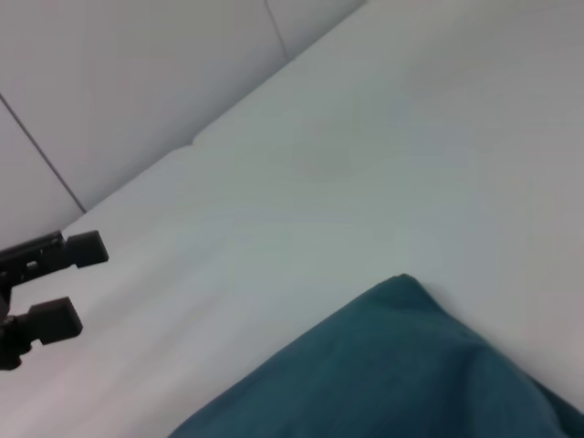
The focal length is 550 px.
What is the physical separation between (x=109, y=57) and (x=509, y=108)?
1.570 ft

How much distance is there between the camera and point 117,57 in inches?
27.64

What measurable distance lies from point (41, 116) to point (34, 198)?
0.100 metres

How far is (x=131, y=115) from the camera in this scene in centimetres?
73.3

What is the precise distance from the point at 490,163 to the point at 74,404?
366 mm

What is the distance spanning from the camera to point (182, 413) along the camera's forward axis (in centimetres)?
35.8

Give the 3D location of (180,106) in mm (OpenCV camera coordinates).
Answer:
(-163, -161, 774)

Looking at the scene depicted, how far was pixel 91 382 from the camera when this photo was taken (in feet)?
1.382

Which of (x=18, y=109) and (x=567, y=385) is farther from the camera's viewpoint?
(x=18, y=109)

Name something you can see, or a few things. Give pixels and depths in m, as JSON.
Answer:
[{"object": "shirt", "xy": [401, 366], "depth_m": 0.308}]

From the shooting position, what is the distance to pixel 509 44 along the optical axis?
1.973 ft

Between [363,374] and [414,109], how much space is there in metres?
0.334

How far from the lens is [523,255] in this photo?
353mm

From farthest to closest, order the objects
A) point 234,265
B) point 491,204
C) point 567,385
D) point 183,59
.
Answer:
point 183,59 → point 234,265 → point 491,204 → point 567,385

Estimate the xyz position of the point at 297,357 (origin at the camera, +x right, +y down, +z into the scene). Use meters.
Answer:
(0.000, 0.084, 0.343)

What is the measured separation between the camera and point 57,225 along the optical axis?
0.704 meters

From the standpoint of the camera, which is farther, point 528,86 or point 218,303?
point 528,86

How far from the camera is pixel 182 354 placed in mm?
405
